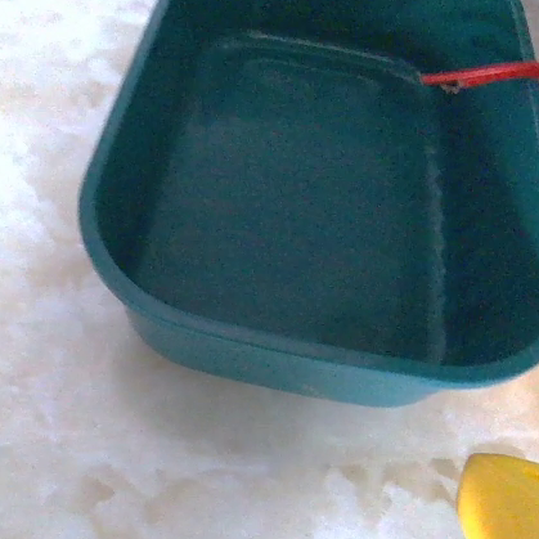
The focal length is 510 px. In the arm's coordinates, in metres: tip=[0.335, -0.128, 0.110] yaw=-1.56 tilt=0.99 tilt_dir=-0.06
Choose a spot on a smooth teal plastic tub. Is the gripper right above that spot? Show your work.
Smooth teal plastic tub: pixel (318, 224)
Going straight down, the gripper lands at: (176, 532)
Offset right in the picture ≈ 0.063 m
Offset up in the picture ≈ 0.135 m
Picture right, in the arm's axes = (cos(yaw), sin(yaw)) = (cos(-1.56), sin(-1.56)) = (0.011, -1.000)
Picture up, in the arm's axes = (-sin(yaw), cos(yaw)) = (1.000, 0.011)
Move = offset right × picture right + offset up × picture up = 0.063 × (0.011, -1.000) + 0.135 × (1.000, 0.011) = (0.136, -0.062) m
Target = tip + move = (0.335, -0.128) + (0.136, -0.062) = (0.471, -0.190) m
Distance to move = √(0.136² + (-0.062)²) = 0.149 m
Lined up (within 0.02 m)? 0.149 ≥ 0.02, so no
